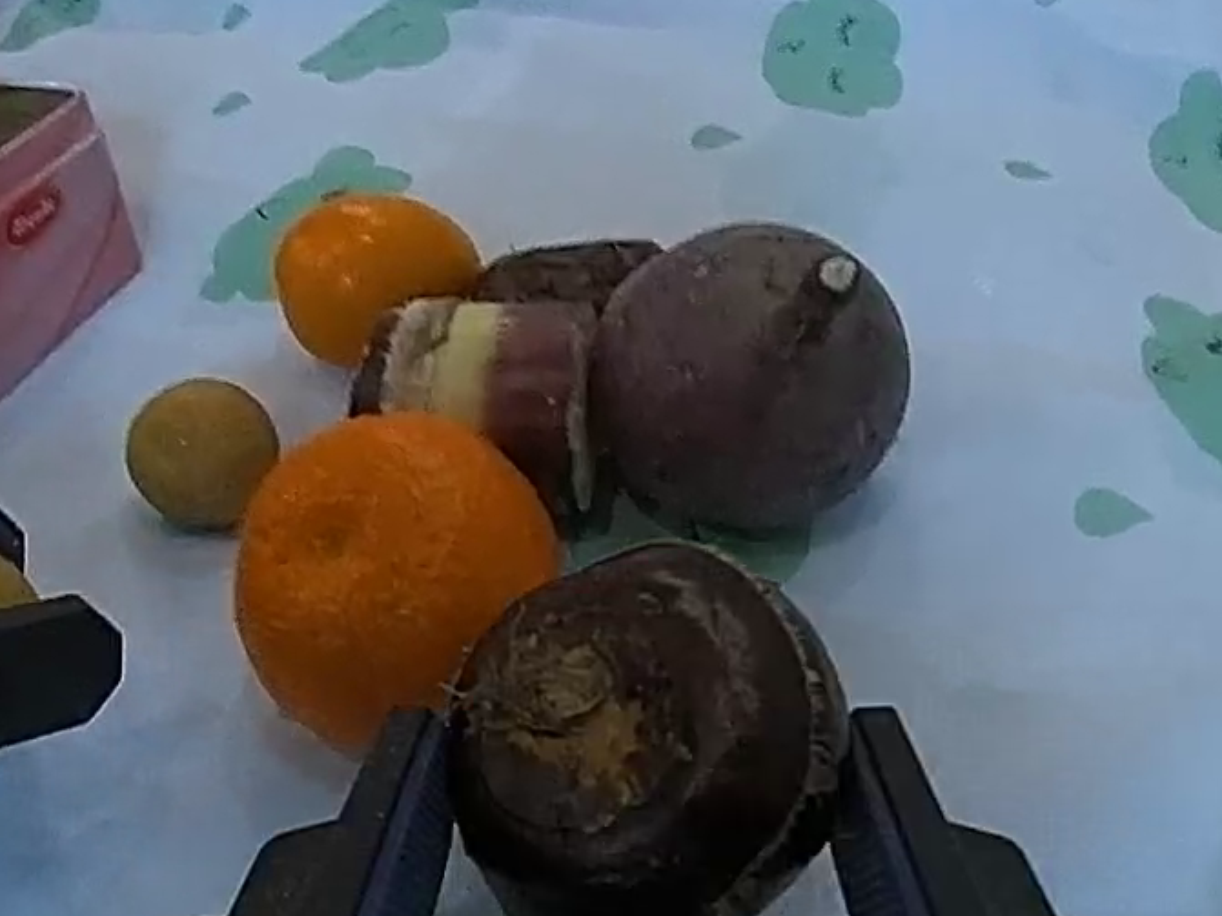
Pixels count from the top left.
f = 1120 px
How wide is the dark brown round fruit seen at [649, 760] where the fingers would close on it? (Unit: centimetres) From the image, the width of the dark brown round fruit seen at [649, 760] is estimated at 4.2 cm.
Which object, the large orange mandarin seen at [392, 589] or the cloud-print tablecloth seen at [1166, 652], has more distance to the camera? In terms of distance to the camera, between the large orange mandarin seen at [392, 589] and the cloud-print tablecloth seen at [1166, 652] the larger belongs to the cloud-print tablecloth.
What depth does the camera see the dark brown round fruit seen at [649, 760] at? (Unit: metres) From the lens, the dark brown round fruit seen at [649, 760] is about 0.101 m away.
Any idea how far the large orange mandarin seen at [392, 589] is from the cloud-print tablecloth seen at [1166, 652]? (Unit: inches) distance from the large orange mandarin seen at [392, 589] to the cloud-print tablecloth seen at [1166, 652] is roughly 4.7 in
